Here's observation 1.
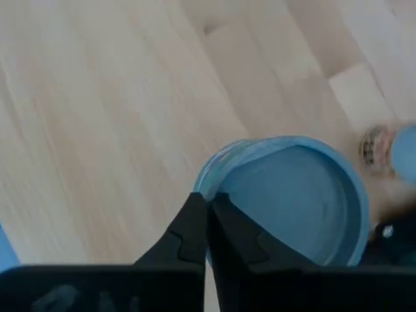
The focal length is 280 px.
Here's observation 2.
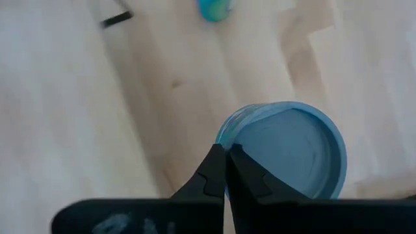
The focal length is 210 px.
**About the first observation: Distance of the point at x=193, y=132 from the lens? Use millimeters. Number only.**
194

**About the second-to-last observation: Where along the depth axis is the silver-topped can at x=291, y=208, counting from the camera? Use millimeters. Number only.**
127

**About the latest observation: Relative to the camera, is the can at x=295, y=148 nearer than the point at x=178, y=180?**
Yes

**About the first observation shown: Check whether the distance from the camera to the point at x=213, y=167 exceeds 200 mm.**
No

